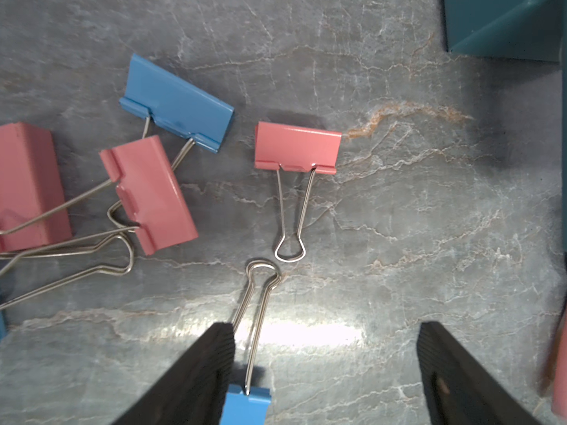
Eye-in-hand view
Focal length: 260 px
Is the pink binder clip @ <290, 147> still farther away than 5 cm along the line the tool tip is pointing? Yes
Is the blue binder clip @ <246, 406> inside 5 cm of the manipulator's finger tips? No
Estimate the vertical offset, in the end effector's frame, from the end-effector axis to the pink binder clip @ <290, 147>. 3.6 cm up
Does the pink binder clip @ <290, 147> appear on the left or right relative to the tool tip? Left
